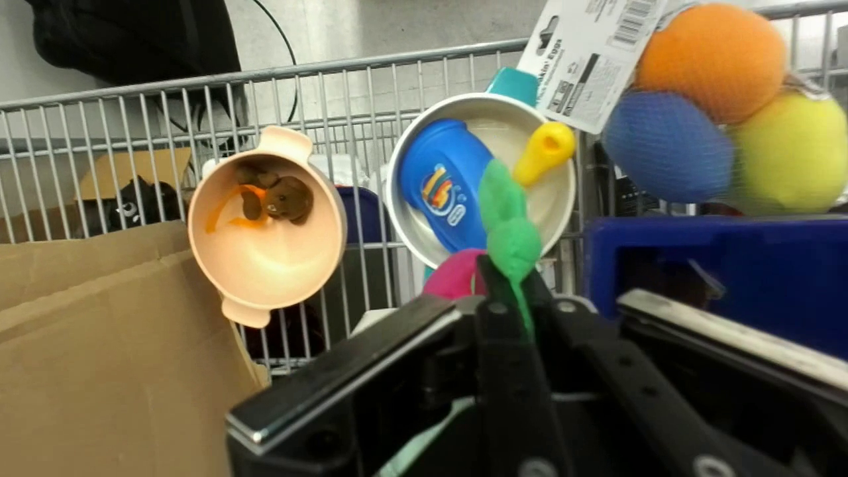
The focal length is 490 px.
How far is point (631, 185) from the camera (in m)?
0.342
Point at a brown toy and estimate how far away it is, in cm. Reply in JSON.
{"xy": [278, 196], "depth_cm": 36.8}
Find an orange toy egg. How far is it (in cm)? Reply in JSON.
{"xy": [713, 58], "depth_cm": 29.4}
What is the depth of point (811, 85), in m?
0.299
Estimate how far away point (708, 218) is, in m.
0.246
